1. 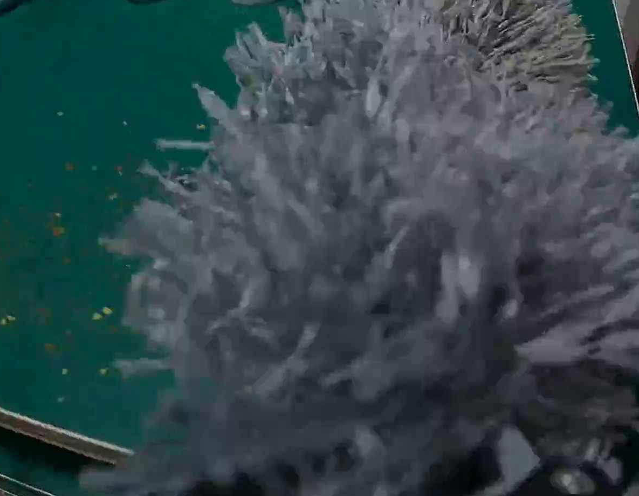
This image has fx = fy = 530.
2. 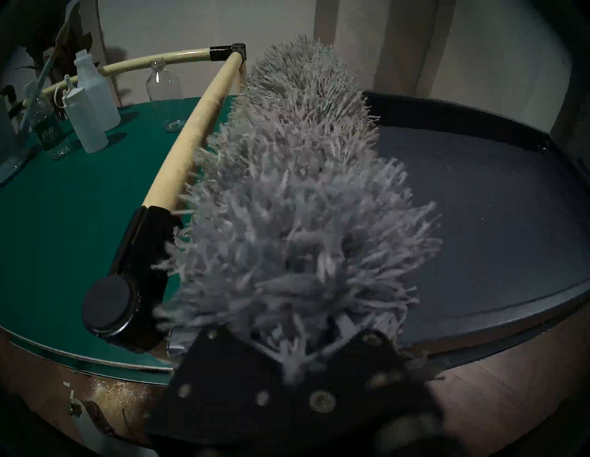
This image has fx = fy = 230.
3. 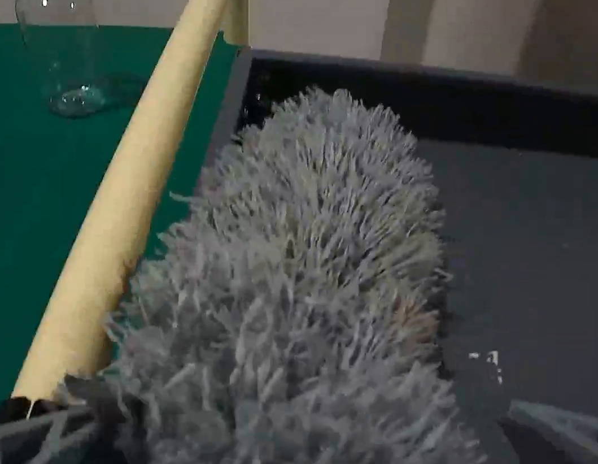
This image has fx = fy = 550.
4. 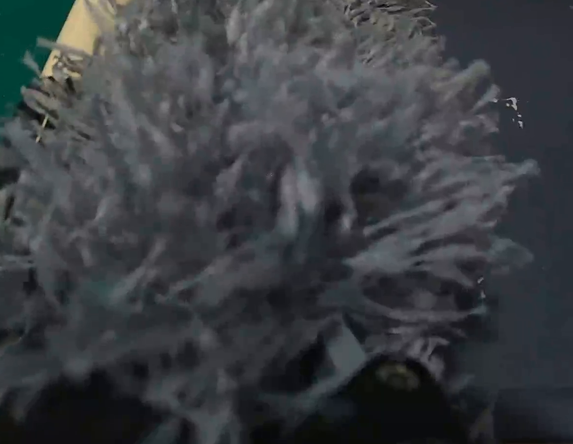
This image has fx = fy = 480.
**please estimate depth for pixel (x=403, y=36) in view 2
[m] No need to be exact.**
1.22 m.

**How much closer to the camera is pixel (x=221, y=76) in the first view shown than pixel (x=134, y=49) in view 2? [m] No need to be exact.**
0.74 m.

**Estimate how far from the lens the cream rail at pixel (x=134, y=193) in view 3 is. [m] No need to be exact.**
0.24 m.

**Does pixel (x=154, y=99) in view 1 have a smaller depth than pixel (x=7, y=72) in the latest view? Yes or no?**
No.

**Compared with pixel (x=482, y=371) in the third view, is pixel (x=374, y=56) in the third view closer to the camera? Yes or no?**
No.

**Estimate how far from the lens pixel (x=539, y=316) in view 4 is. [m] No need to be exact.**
0.19 m.

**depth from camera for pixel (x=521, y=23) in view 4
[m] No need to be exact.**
0.27 m.

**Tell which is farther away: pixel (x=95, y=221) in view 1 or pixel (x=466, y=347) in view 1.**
Pixel (x=95, y=221) in view 1.

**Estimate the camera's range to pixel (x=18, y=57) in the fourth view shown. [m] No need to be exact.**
0.28 m.

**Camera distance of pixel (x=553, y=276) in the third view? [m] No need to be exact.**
0.32 m.

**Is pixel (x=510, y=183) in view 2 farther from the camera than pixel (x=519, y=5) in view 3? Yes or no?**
No.

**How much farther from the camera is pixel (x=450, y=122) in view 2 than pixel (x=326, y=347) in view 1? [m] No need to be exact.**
0.28 m.

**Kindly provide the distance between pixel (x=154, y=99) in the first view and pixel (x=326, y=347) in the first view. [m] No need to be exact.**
0.33 m.

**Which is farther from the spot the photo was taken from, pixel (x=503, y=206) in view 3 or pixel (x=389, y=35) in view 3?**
Pixel (x=389, y=35) in view 3.

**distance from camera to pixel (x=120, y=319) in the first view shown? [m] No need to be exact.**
0.25 m.

